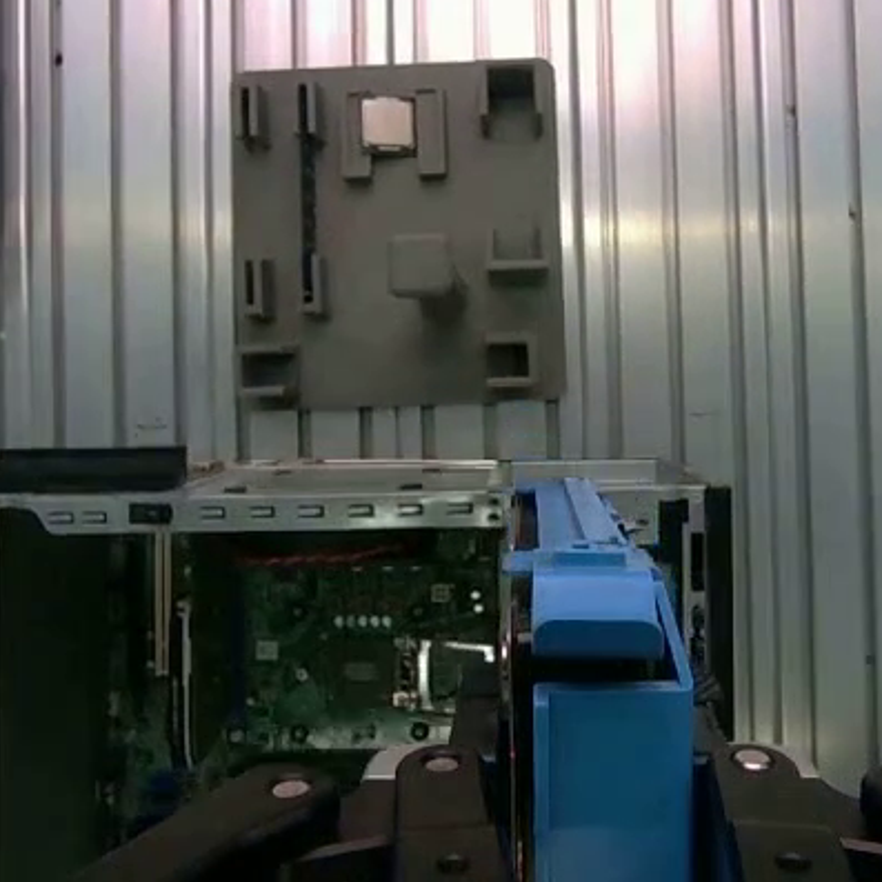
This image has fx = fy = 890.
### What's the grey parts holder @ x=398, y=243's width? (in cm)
20.6 cm

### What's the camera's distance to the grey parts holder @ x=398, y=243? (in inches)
16.7 in

